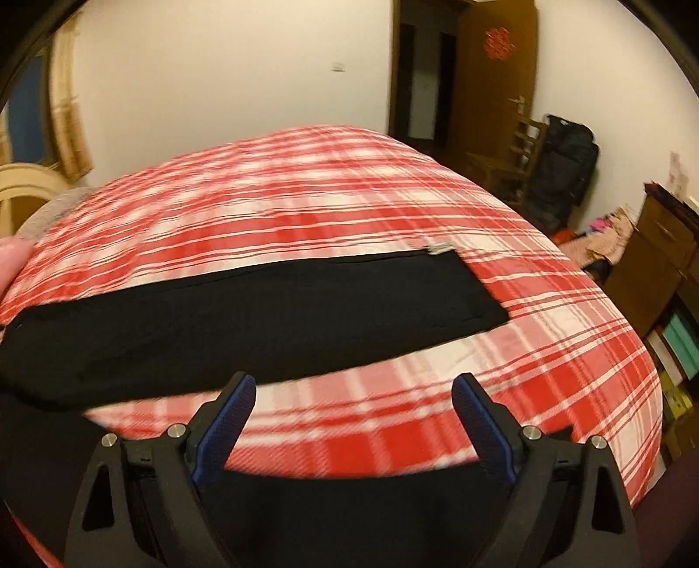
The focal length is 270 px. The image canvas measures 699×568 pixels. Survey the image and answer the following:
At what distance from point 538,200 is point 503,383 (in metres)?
1.69

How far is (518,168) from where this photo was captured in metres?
1.42

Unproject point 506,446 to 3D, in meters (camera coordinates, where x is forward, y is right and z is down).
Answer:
(0.063, 0.047, 0.044)

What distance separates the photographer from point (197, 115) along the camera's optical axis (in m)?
1.31

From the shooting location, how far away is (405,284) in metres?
0.25

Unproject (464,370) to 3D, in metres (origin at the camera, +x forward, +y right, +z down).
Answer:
(0.183, 0.084, 0.051)

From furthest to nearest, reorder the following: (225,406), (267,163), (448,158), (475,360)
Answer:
(448,158)
(267,163)
(475,360)
(225,406)

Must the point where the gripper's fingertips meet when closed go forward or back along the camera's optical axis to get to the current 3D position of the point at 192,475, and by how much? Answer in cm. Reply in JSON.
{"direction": "back", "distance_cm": 7.6}

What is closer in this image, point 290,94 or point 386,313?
point 386,313

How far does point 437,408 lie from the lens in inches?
6.40

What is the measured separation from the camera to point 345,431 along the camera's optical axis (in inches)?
5.97

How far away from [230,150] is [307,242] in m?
0.72

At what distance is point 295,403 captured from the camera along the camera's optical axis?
0.16 m

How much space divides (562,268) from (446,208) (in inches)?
8.05

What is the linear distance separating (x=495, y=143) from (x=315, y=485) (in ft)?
7.32

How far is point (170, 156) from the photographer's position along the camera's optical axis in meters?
1.42

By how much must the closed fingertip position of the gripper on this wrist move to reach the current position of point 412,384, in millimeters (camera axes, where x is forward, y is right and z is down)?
(47, 41, 21)

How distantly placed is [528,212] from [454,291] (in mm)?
1687

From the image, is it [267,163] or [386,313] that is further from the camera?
[267,163]

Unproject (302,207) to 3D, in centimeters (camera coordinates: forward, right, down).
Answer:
(36.9, -7.0, -13.6)

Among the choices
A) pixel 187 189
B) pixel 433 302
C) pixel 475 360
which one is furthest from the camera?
pixel 187 189

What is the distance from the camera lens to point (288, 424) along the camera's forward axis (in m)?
0.15

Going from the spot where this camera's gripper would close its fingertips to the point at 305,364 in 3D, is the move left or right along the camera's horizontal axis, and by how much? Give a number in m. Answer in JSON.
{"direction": "left", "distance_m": 0.033}

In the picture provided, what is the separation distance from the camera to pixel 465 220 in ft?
1.19

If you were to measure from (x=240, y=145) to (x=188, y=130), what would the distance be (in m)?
1.15

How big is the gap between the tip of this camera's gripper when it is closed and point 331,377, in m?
0.05

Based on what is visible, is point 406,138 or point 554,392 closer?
point 554,392
